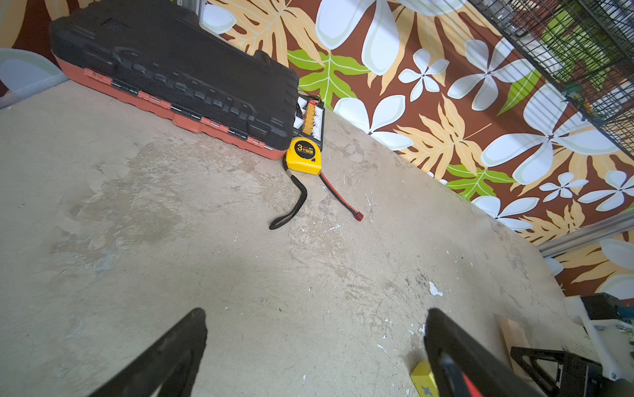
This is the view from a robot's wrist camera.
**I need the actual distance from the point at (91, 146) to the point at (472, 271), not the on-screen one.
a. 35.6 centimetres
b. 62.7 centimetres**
b

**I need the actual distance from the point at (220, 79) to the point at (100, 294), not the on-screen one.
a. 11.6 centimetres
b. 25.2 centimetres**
b

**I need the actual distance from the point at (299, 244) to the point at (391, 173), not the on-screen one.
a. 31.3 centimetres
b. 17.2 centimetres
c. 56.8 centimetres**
a

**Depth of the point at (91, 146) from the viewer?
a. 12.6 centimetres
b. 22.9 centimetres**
b

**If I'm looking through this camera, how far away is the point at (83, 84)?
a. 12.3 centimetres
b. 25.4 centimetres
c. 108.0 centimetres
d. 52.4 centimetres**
b

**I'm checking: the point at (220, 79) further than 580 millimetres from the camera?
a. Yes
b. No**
b

